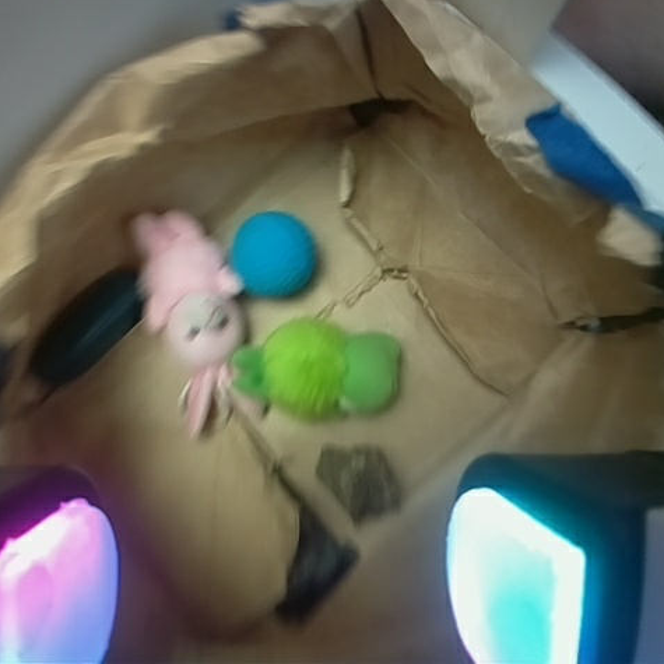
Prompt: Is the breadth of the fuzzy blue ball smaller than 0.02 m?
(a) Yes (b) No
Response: b

